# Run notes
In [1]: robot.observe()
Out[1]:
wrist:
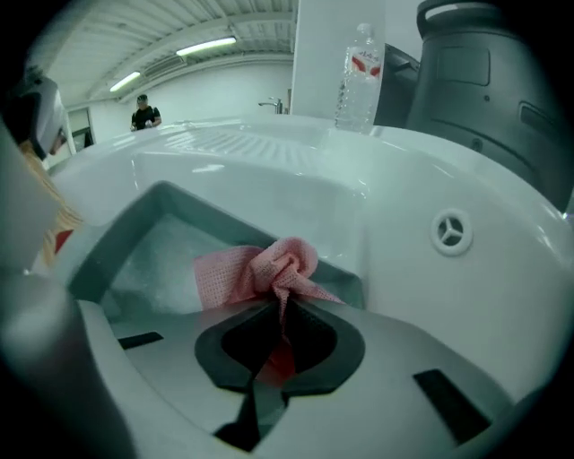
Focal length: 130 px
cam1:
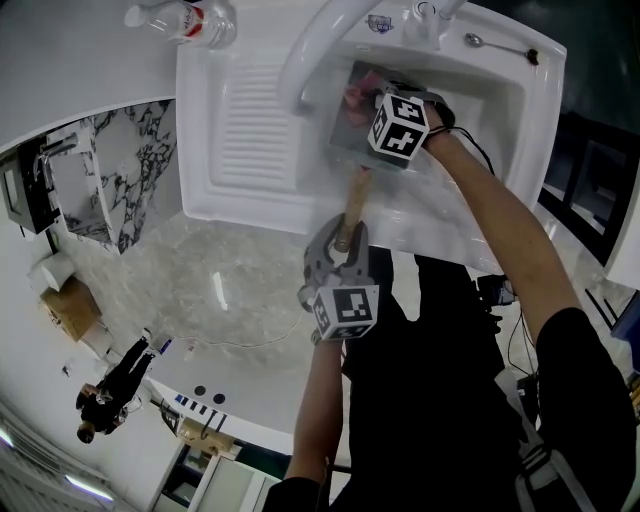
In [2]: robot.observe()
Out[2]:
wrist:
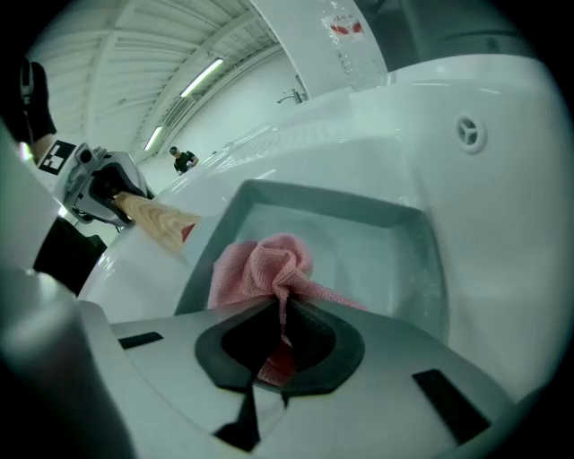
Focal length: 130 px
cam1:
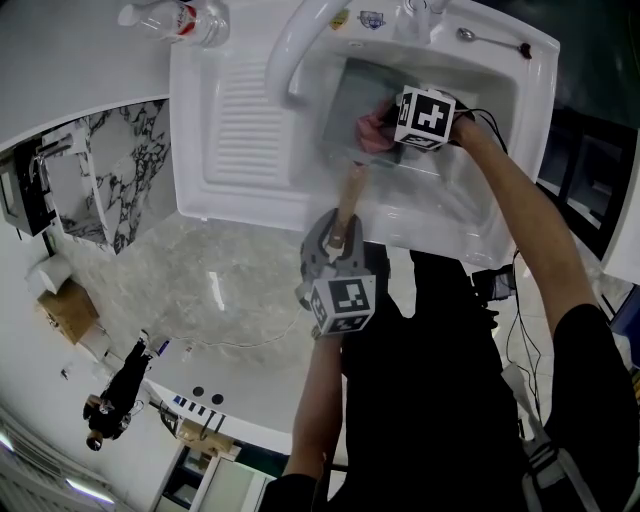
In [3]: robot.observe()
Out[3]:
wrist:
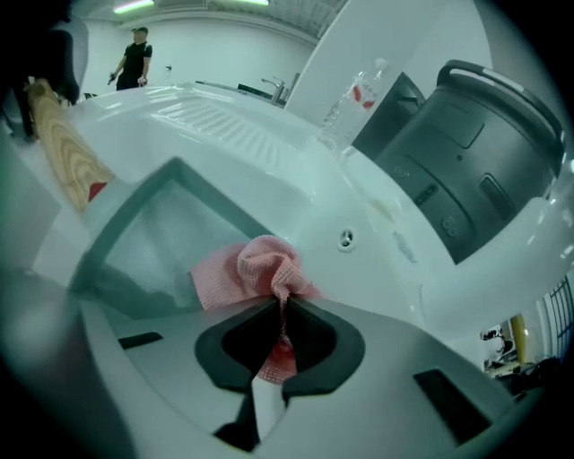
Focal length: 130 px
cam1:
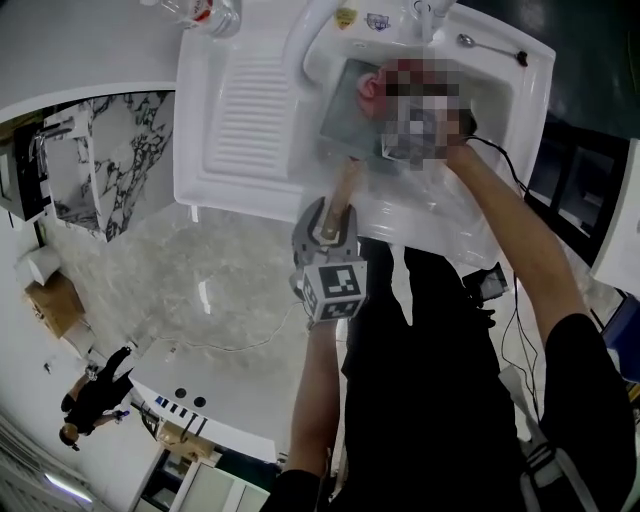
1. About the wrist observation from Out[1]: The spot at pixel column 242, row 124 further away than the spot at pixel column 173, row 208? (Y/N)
Y
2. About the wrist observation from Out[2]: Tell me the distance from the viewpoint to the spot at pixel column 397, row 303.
8.8 cm
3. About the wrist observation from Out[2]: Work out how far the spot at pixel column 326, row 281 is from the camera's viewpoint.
11.5 cm
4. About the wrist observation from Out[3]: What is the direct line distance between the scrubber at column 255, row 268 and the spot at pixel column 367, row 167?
27.7 cm
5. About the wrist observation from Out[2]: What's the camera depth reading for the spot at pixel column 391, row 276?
10.3 cm
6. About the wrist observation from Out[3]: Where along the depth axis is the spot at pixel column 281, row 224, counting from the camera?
21.1 cm
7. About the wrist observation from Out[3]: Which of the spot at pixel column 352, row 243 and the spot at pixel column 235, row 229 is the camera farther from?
The spot at pixel column 235, row 229
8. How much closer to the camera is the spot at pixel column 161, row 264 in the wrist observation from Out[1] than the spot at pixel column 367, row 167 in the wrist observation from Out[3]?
15.7 cm
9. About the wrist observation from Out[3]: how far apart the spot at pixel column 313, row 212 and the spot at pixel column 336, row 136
19.5 cm
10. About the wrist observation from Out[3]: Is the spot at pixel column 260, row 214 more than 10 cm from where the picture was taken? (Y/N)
Y
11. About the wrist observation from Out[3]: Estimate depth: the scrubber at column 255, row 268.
10.5 cm
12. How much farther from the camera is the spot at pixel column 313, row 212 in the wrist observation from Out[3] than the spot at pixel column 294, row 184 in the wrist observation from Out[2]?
7.4 cm
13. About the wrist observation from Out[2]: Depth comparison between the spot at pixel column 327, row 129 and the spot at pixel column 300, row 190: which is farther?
The spot at pixel column 327, row 129
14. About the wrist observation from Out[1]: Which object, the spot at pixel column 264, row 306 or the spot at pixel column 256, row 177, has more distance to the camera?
The spot at pixel column 256, row 177
